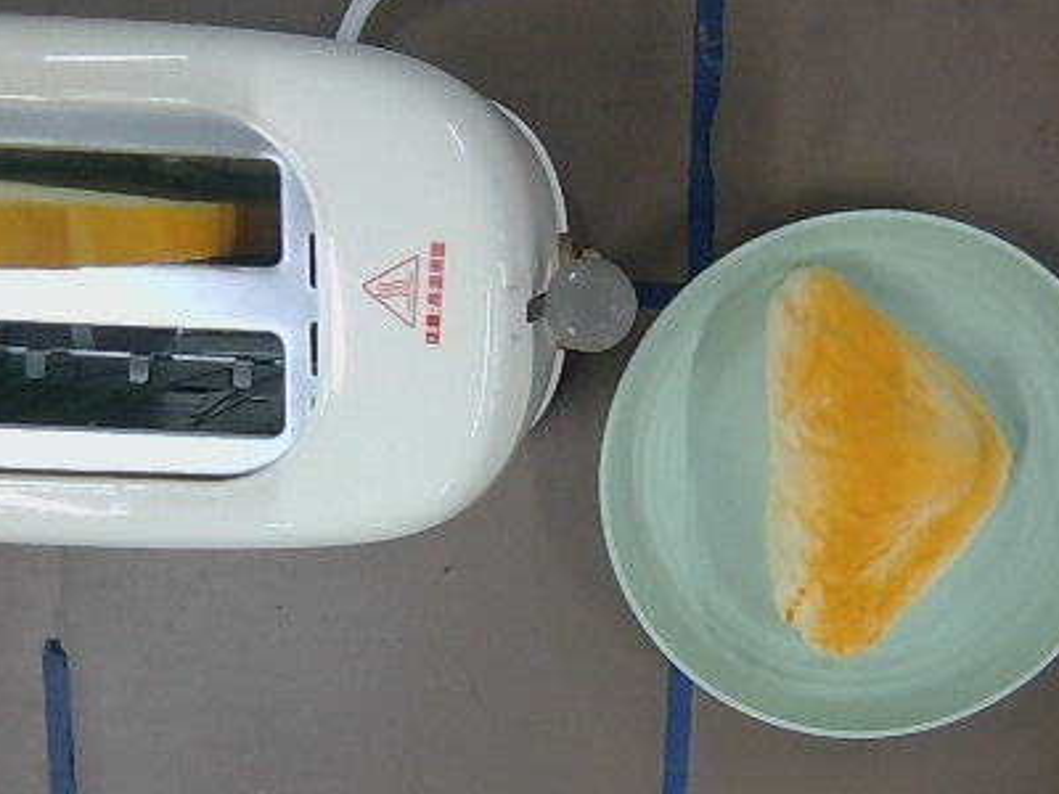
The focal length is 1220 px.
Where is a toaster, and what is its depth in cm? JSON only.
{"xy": [160, 281], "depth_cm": 30.3}
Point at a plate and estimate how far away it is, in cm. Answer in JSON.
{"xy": [684, 477], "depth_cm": 47.0}
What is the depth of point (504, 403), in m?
0.314
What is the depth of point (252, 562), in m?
0.479
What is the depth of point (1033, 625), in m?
0.477
